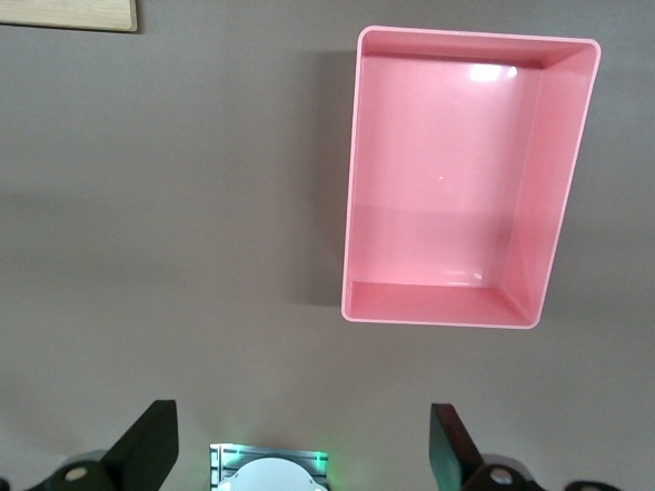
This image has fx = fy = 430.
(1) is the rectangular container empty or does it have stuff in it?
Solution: It's empty.
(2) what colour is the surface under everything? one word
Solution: Grey
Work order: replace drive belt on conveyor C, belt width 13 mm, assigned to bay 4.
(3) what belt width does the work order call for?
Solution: It calls for a 13 mm belt.
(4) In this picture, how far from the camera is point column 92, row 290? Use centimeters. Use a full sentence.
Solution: Point column 92, row 290 is at a depth of 62.1 cm.
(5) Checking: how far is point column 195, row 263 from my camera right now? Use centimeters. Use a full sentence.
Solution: From where the picture was taken, point column 195, row 263 is about 60.4 cm away.
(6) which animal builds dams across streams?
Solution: The beaver
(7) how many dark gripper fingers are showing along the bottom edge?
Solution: There are two.
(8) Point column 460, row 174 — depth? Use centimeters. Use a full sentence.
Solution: Seen from the camera, point column 460, row 174 lies at a depth of 55.3 cm.
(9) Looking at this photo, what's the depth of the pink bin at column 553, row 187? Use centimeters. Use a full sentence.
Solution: Seen from the camera, the pink bin at column 553, row 187 lies at a depth of 48.0 cm.
